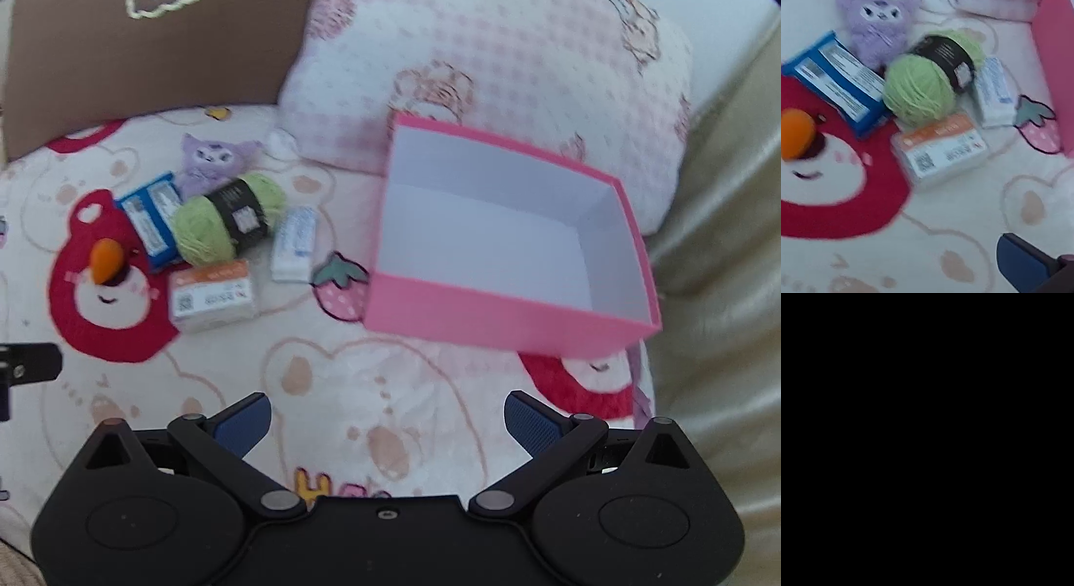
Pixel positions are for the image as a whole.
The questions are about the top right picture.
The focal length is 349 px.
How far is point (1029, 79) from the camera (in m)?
0.409
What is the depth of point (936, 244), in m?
0.329
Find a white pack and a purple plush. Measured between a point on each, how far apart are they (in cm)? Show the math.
White pack: pixel (993, 92), depth ~ 38.0 cm
Purple plush: pixel (874, 26), depth ~ 38.6 cm
Gap across the image ~ 15.7 cm
Depth gap = 38.6 - 38.0 = 0.6 cm
Total distance = sqrt(gap across the image**2 + depth gap**2) = sqrt(15.7**2 + 0.6**2) = 15.7 cm
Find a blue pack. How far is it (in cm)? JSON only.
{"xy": [837, 83], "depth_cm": 37.2}
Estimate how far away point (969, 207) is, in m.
0.346
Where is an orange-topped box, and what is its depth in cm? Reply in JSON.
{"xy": [939, 152], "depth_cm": 33.9}
